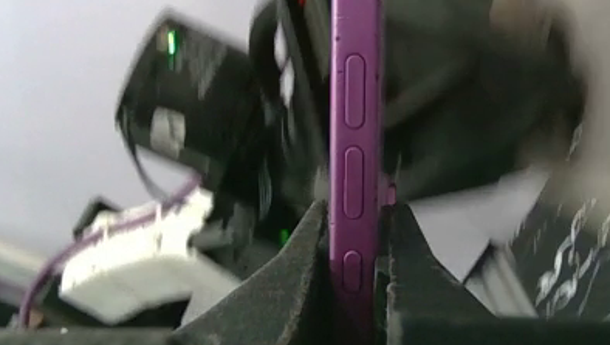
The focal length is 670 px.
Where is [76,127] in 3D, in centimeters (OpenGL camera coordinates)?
(-25.1, 5.2, -78.8)

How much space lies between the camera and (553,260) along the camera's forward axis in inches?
27.30

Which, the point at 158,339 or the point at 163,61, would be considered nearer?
the point at 158,339

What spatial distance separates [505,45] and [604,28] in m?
0.04

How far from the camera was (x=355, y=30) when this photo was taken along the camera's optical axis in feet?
0.34

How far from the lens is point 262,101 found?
0.29 meters

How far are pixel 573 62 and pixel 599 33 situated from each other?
0.061 feet

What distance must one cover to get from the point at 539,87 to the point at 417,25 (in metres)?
0.05

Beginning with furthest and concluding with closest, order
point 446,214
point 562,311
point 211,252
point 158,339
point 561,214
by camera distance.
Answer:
1. point 446,214
2. point 561,214
3. point 562,311
4. point 211,252
5. point 158,339

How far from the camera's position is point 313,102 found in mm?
231

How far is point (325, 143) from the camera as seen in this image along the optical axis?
0.22 meters

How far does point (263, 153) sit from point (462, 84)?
14.9 cm

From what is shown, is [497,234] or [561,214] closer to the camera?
[561,214]

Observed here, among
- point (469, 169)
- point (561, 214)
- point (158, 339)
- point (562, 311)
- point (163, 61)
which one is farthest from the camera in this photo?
point (561, 214)

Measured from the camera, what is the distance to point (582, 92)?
140 mm

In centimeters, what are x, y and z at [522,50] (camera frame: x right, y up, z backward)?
(5.2, 2.9, -15.4)

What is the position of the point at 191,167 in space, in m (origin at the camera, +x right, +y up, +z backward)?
(-0.050, 0.003, -0.312)

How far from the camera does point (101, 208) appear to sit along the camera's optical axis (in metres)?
0.54

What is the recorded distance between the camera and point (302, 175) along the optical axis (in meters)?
0.29

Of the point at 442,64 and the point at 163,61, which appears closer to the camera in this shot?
the point at 442,64

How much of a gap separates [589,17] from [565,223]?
0.62 m

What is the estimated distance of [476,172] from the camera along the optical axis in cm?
18.5
